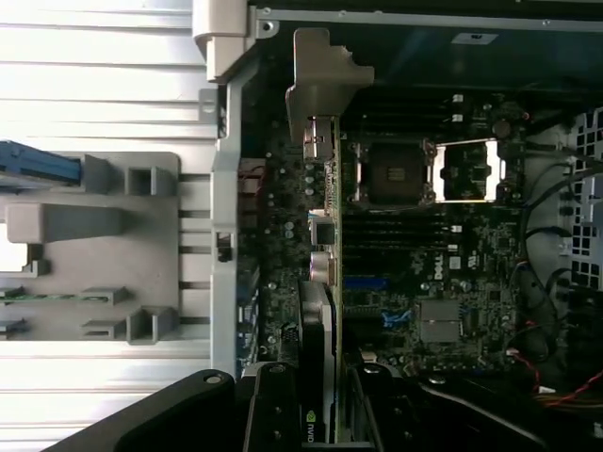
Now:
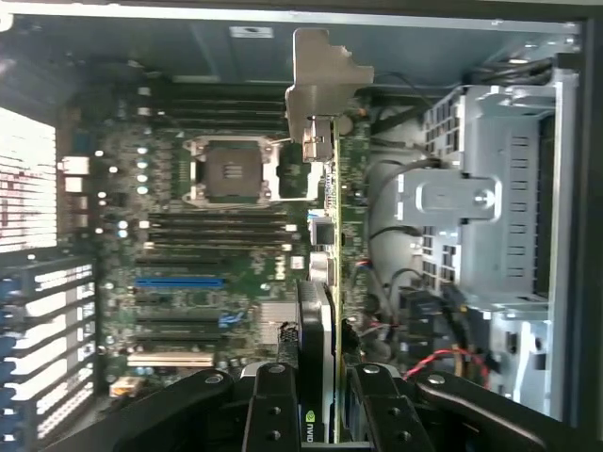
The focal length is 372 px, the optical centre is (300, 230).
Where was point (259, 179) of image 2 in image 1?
[421, 181]
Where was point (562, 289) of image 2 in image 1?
out of view
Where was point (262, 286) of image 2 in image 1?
[421, 286]
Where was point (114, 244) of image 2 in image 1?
[277, 245]
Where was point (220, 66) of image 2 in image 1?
[400, 70]
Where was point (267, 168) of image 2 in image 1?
[430, 170]
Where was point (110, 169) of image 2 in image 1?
[280, 171]
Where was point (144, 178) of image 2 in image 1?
[311, 179]
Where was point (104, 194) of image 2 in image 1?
[272, 195]
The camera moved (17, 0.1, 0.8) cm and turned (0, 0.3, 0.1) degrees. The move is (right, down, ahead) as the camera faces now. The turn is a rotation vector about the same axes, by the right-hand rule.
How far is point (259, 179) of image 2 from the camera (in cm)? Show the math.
Match in image 1: (421, 181)
Lens distortion: small
With the camera's turn undone = (421, 181) rotated by (0, -0.3, -0.1) degrees = (419, 181)
Parallax in x = 419 - 259 = 160 px
Pixels from centre = 419 - 300 = 119 px
Depth = (focal length · move right - pixels from centre · move ahead) / parallax = (372 · 17 - 119 · 0.8) / 160 = (6324 - 95.2) / 160 = 6228.8 / 160 = 38.9 cm
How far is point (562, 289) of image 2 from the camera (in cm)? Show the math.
Match in image 1: out of view, so can't triangulate
Depth ≈ 25.6 cm
